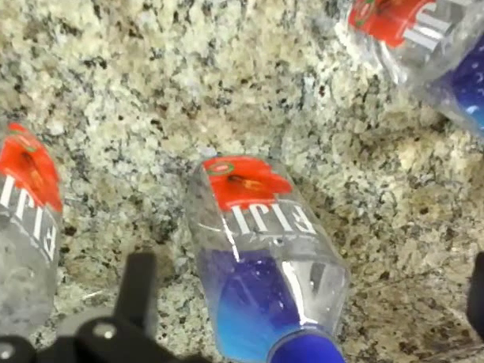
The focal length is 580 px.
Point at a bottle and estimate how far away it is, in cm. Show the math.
Position in the image: (274, 276)
Endpoints: (204, 293), (343, 263)
Span in pixels = sqrt((343 - 204)^2 + (293 - 263)^2) = 142 px
Real span: about 6.7 cm
Depth = focal length * real span / span in pixels = 580 * 6.7 / 142 = 27.4 cm
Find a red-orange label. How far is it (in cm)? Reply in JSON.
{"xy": [24, 164], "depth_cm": 28.9}
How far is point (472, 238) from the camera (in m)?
0.433
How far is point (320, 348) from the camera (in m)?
0.229
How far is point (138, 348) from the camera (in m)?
0.109
